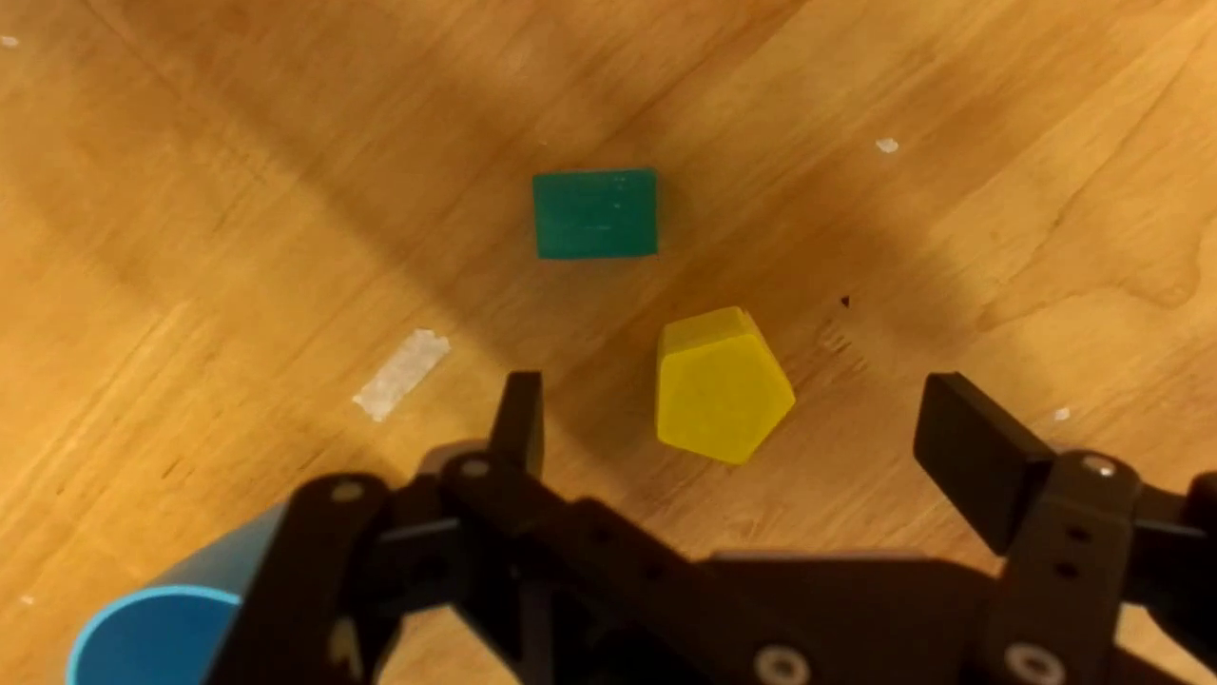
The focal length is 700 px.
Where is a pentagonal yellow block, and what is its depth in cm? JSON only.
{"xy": [724, 396], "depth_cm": 19.4}
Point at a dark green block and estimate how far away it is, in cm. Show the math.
Pixel: (596, 215)
Opposite edges: (534, 215), (656, 212)
Apparent span = sqrt((656 - 534)^2 + (215 - 212)^2) = 122 px
True span: about 3.3 cm
Distance from the camera = focal length * true span / apparent span = 700 * 3.3 / 122 = 18.9 cm
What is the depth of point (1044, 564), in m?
0.085
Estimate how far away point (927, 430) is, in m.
0.158
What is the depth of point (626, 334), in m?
0.236
